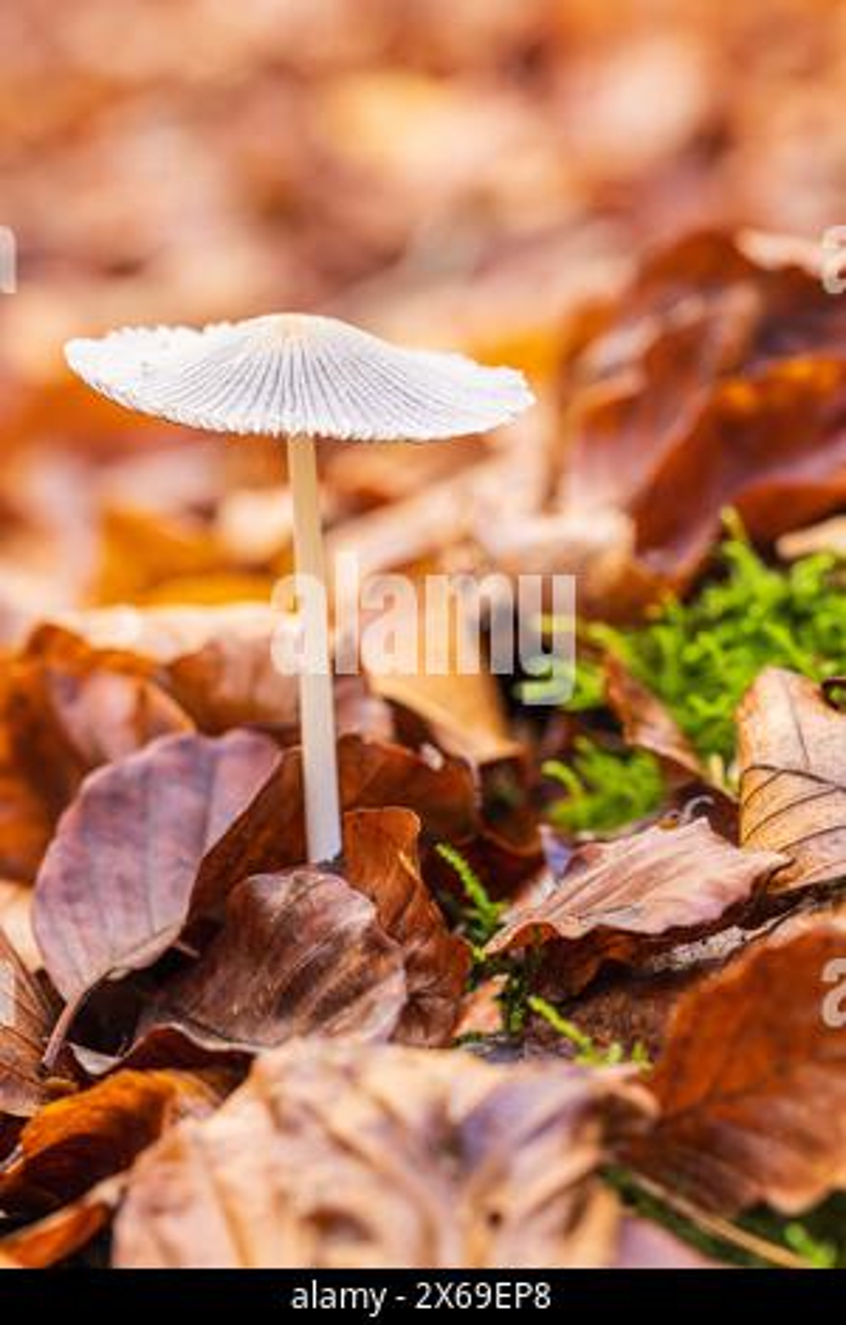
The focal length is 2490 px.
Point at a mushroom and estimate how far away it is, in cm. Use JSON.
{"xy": [303, 410], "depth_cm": 27.6}
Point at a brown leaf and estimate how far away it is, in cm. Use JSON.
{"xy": [382, 1165], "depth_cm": 24.3}
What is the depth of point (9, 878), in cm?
34.5
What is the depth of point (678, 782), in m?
0.330
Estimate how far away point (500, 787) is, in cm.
35.4
